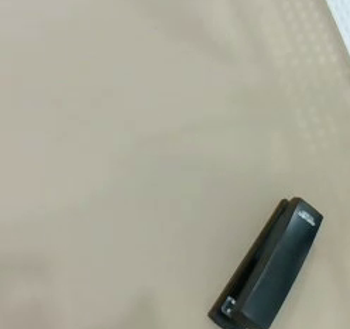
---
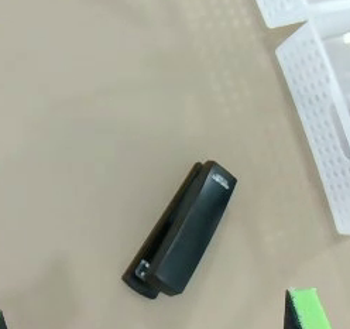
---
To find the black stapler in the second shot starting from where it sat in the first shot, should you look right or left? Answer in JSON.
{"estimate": "left"}
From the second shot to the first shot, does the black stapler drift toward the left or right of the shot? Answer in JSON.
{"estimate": "right"}
